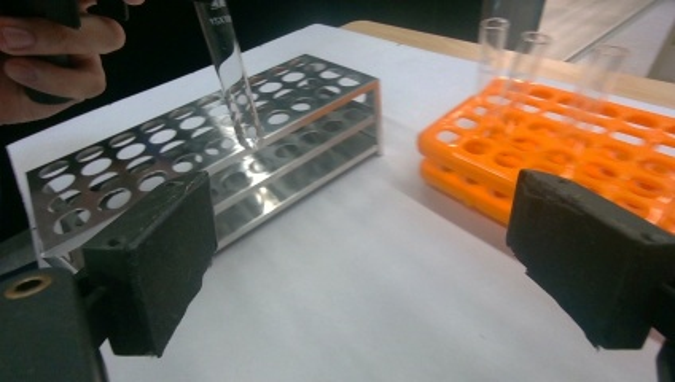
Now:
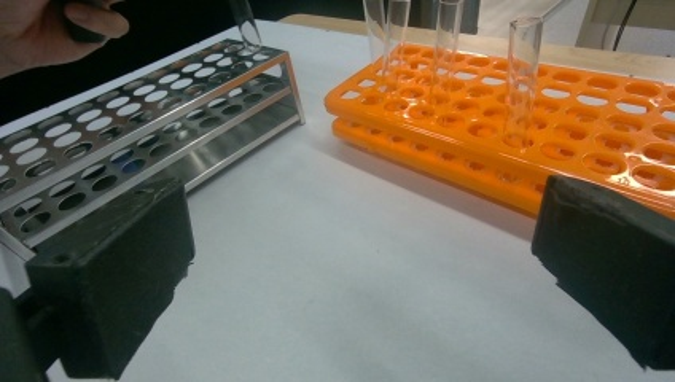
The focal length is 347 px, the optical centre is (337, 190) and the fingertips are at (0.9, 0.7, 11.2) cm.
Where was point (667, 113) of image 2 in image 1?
out of view
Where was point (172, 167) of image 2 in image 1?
[245, 201]
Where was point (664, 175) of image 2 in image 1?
out of view
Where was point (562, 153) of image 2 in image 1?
out of view
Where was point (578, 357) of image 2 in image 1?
out of view
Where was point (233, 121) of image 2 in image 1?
[312, 153]
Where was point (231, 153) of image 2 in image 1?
[305, 186]
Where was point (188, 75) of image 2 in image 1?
[267, 96]
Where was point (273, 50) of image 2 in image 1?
[359, 74]
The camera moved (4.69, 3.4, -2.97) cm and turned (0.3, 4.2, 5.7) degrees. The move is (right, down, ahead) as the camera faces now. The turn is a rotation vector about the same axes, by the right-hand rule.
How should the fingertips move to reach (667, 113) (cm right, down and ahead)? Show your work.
In image 1: out of view, so can't triangulate
Depth by eye ≈ 21.4 cm
Right of the camera ≈ 20.6 cm
Down from the camera ≈ -4.8 cm
From the fingertips = (right, down, depth) − fingertips = (20.6, -4.8, 21.4) − (0.9, 0.7, 11.2) = (19.7, -5.5, 10.2) cm
Between the fingers? no
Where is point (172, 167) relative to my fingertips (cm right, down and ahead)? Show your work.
In image 1: (245, 201)
Lens distortion: small
Without the rotation = (245, 201) rotated by (-0.3, -4.2, -5.7) degrees = (219, 214)
Disparity in x = 219 − 172 = 47 px
Pixels from centre = 219 − 337 = -118 px
Depth = (focal length × move right − pixels from centre × move ahead) ÷ disparity = (347 × 4.69 − (-118) × (-2.97)) ÷ 47 = (1627.43 − 350.46) ÷ 47 = 1276.97 ÷ 47 = 27.2 cm
Right of the camera = (x − centre x) × depth ÷ focal length = (172 − 337) × 27.2 ÷ 347 = -12.9 cm
Down from the camera = (y − centre y) × depth ÷ focal length = (167 − 190) × 27.2 ÷ 347 = -1.8 cm
From the fingertips = (right, down, depth) − fingertips = (-12.9, -1.8, 27.2) − (0.9, 0.7, 11.2) = (-13.8, -2.5, 16.0) cm
Between the fingers? no
